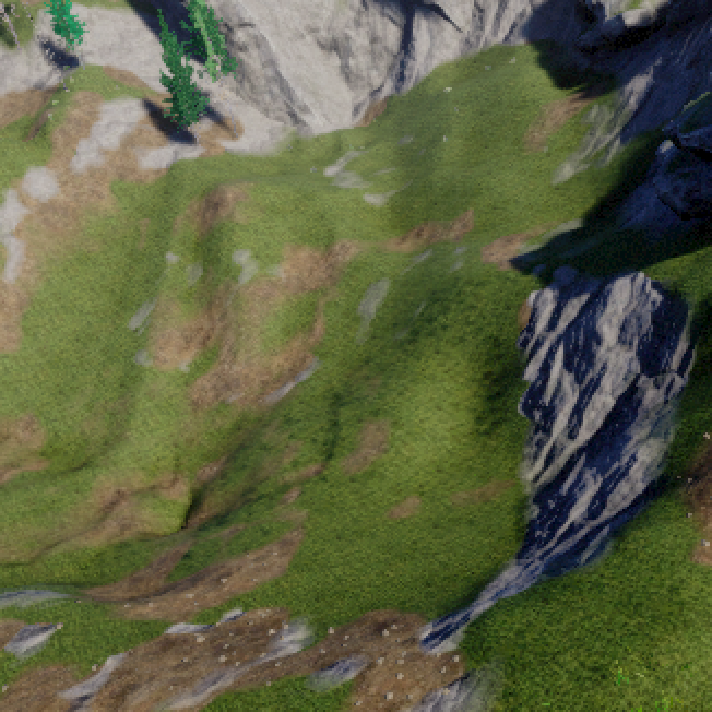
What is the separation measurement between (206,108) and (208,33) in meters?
7.54

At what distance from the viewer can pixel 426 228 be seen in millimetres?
58118

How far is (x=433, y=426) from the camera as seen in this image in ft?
129

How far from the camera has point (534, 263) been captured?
43.3 meters

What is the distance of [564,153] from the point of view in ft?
184

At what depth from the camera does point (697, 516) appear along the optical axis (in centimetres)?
2168

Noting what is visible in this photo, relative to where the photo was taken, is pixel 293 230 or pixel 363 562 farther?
pixel 293 230

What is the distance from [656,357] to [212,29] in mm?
55612

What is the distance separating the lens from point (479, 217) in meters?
54.6

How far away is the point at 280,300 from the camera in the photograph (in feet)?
184

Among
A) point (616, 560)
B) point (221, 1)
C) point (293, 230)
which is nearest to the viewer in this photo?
point (616, 560)

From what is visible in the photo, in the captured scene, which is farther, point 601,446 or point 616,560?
point 601,446

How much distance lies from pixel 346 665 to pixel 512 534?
34.3 feet

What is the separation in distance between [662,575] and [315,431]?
26.3 meters

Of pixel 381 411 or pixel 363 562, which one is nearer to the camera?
pixel 363 562

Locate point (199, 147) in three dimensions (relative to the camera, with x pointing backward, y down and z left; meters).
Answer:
(-71.56, -18.77, 13.87)

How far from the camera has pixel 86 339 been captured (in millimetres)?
58574

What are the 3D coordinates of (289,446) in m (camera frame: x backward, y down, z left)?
(-42.87, 5.71, 3.80)

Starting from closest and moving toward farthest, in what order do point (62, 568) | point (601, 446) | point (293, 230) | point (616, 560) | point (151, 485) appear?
1. point (616, 560)
2. point (601, 446)
3. point (62, 568)
4. point (151, 485)
5. point (293, 230)

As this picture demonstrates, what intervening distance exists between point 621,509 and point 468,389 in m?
16.7

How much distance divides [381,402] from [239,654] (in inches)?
768

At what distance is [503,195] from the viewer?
54.9 meters

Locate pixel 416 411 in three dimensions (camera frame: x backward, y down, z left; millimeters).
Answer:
(-40299, 3385, -3648)
